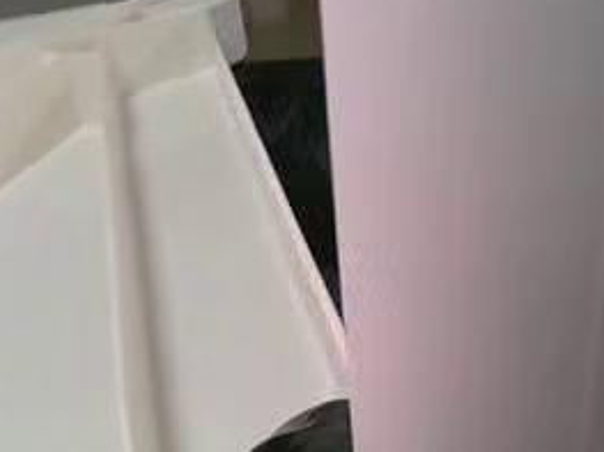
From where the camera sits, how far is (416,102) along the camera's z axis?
0.174ft

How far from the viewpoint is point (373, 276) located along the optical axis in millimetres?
57

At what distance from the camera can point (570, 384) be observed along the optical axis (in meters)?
0.051

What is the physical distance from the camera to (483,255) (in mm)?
52

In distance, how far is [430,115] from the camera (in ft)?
0.172

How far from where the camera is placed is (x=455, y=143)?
5.2 centimetres

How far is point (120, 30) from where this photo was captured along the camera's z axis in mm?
395

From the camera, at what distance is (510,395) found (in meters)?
0.052

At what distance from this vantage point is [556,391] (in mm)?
51
